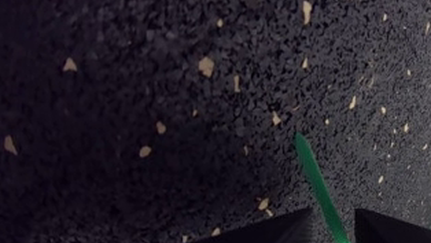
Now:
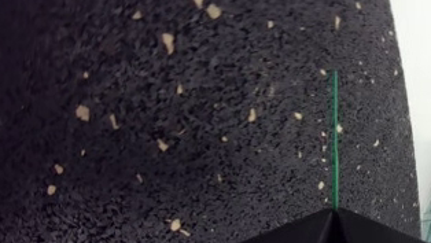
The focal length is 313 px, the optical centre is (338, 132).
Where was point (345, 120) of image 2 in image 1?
[411, 120]
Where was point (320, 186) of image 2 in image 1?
[380, 179]
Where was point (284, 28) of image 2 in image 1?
[393, 23]
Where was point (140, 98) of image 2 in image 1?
[268, 63]
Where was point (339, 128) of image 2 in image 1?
[406, 127]
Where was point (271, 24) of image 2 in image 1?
[385, 17]
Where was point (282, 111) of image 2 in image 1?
[373, 103]
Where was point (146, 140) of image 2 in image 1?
[262, 111]
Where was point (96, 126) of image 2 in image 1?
[217, 85]
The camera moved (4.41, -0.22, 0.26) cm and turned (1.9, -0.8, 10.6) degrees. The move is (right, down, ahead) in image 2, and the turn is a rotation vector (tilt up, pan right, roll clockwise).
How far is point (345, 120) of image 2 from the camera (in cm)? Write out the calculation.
Match in image 1: (411, 120)
Lens distortion: small
With the camera's turn undone = (411, 120) rotated by (-1.9, 0.8, -10.6) degrees = (413, 117)
Disparity in x = 413 - 345 = 68 px
Pixels from centre = 413 - 338 = 75 px
Depth = (focal length * move right - pixels from centre * move ahead) / disparity = (313 * 4.41 - 75 * 0.26) / 68 = (1380.33 - 19.5) / 68 = 1360.83 / 68 = 20.0 cm
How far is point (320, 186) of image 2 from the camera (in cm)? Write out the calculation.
Match in image 1: (380, 179)
Lens distortion: small
With the camera's turn undone = (380, 179) rotated by (-1.9, 0.8, -10.6) degrees = (394, 181)
Disparity in x = 394 - 320 = 74 px
Pixels from centre = 394 - 338 = 56 px
Depth = (focal length * move right - pixels from centre * move ahead) / disparity = (313 * 4.41 - 56 * 0.26) / 74 = (1380.33 - 14.56) / 74 = 1365.77 / 74 = 18.5 cm
